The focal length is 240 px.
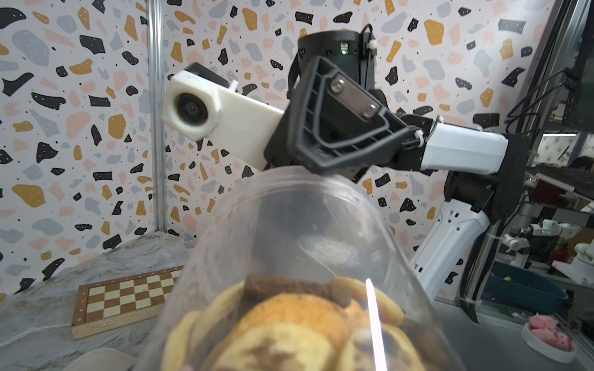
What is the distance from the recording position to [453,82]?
0.611 meters

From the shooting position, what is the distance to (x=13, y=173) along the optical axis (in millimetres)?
508

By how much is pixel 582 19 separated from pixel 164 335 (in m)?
0.820

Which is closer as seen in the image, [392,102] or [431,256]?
[431,256]

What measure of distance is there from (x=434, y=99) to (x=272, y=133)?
61.3 centimetres

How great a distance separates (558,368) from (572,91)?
0.549 m

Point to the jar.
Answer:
(297,233)

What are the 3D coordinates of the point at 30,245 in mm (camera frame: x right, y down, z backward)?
(-601, 127, -550)

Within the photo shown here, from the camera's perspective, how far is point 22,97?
50.7cm

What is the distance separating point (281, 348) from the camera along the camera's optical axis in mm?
49

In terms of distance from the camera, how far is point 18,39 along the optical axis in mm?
491

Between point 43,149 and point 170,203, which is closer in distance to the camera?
point 43,149

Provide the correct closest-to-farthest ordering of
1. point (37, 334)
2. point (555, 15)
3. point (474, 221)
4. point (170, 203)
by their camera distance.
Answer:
point (474, 221), point (37, 334), point (555, 15), point (170, 203)

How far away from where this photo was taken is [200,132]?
0.165m

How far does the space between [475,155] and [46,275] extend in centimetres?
92.2

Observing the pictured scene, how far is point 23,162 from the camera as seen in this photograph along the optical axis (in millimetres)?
520

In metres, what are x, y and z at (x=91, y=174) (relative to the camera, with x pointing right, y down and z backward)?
(-0.543, -0.027, -0.652)

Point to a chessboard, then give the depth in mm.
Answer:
[123,300], 484 mm

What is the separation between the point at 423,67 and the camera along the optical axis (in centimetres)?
62.2

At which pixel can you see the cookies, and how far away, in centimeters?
[287,331], 5.2 centimeters
